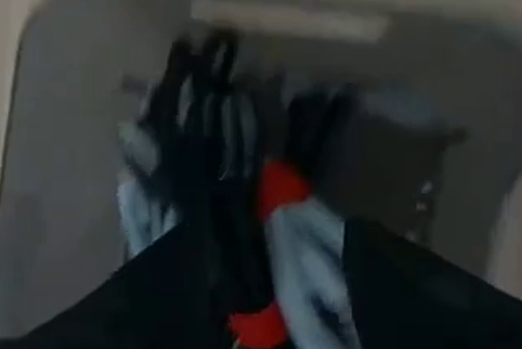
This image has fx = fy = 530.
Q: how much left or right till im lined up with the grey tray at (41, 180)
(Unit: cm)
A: 9 to the left
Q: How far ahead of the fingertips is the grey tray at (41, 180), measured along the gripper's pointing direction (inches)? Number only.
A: 4
